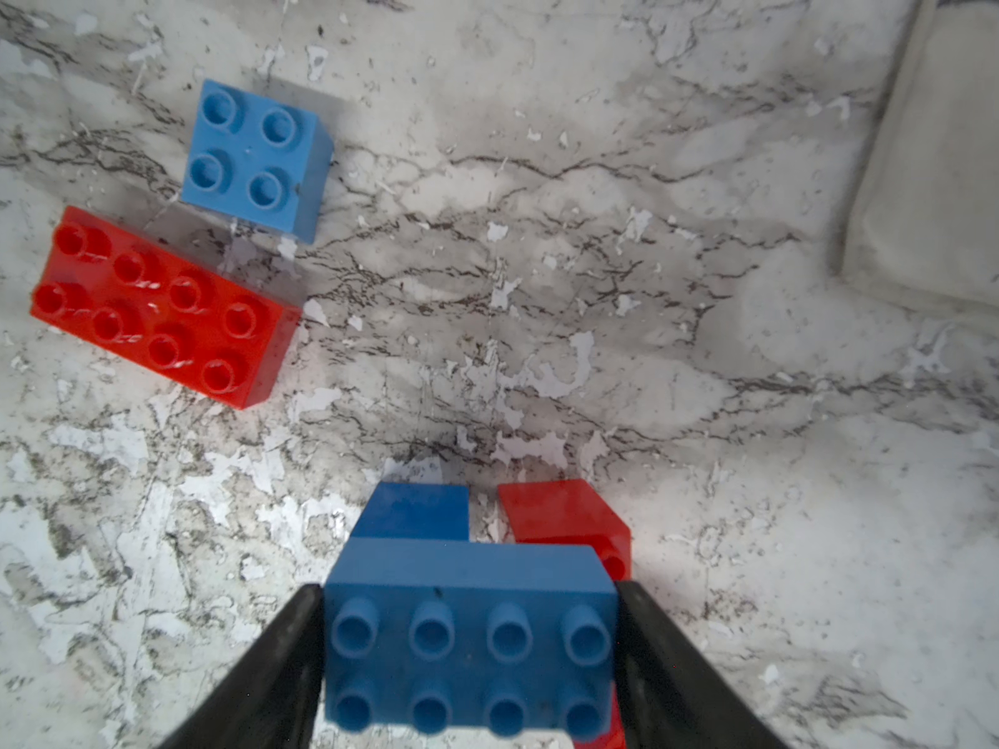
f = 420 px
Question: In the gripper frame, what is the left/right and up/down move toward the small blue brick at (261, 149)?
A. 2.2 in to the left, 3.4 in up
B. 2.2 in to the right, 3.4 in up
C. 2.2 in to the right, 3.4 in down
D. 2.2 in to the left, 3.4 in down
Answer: A

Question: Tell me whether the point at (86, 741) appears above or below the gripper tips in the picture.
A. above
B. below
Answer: B

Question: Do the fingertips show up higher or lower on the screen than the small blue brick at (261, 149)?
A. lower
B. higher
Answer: A

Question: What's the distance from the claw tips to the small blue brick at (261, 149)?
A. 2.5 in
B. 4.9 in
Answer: B

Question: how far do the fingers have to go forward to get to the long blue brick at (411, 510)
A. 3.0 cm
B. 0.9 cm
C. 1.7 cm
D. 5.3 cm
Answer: A

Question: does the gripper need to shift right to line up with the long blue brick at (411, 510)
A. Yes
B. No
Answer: B

